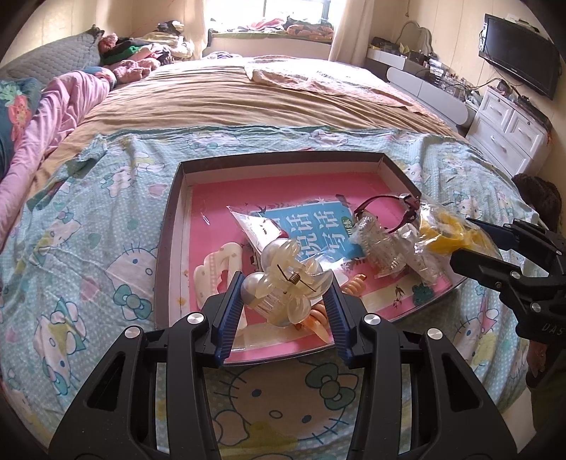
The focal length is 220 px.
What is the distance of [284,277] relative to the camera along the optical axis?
0.098 meters

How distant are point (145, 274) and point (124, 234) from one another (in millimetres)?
67

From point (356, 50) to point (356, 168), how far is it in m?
2.672

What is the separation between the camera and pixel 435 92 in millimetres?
1176

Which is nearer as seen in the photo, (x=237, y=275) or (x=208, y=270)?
(x=237, y=275)

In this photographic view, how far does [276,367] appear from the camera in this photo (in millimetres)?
140

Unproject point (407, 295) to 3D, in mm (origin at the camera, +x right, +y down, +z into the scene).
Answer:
(126, 70, 188)

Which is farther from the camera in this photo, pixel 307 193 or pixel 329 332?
pixel 307 193

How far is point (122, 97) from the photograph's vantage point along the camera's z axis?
24.51 inches

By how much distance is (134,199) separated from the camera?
239mm

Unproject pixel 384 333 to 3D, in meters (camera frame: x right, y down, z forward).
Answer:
(0.037, 0.039, 0.066)

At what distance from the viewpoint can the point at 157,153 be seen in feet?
1.063

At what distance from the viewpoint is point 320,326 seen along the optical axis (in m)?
0.149

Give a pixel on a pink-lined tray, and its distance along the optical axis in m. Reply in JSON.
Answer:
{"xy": [170, 226], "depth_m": 0.188}

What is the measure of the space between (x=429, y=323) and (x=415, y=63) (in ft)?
7.766

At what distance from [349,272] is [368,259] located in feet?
0.083

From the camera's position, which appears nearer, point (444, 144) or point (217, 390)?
point (217, 390)

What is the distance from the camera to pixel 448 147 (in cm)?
46.6
